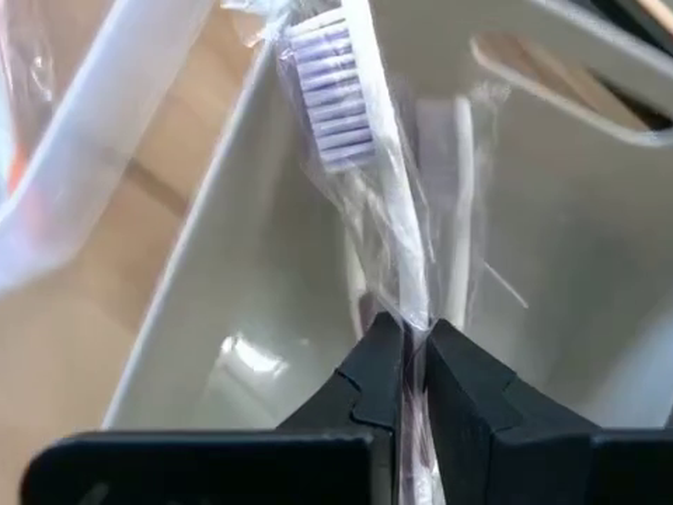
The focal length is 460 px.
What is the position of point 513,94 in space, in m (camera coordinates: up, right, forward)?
(0.057, 0.064, 0.158)

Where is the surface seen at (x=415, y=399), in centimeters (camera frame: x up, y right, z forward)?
(-3.1, 1.7, 9.3)

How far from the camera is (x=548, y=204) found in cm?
16.3

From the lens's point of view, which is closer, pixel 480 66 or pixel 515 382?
pixel 515 382

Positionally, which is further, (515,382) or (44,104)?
(44,104)

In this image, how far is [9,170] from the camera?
16.1 cm

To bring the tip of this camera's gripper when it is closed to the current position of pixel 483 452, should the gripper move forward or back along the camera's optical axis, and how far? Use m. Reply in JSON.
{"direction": "back", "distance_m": 0.047}

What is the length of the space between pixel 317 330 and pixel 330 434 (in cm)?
13.4

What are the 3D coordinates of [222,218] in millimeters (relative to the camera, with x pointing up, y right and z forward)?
(12, -41, 166)

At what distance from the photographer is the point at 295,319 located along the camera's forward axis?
0.557 ft

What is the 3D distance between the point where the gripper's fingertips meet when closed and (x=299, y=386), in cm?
7.4

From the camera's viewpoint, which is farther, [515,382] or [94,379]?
[94,379]

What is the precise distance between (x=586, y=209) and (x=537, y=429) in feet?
0.425

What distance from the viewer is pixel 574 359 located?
0.541 feet

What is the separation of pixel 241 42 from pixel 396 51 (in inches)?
2.15

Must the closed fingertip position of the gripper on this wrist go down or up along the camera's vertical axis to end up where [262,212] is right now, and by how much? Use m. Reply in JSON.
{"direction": "up", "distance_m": 0.035}

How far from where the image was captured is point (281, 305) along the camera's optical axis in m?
0.170

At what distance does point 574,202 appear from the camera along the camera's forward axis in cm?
16.1

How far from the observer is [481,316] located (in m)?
0.162

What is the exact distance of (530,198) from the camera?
0.534 ft

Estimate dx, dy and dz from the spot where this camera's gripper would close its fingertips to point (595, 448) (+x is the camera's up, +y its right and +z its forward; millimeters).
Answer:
(4, 3, -73)

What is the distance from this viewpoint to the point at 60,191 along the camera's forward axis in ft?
0.515

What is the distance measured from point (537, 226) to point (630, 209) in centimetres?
3.2

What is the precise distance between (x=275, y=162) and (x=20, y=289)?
3.96 inches

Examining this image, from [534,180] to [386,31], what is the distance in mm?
76
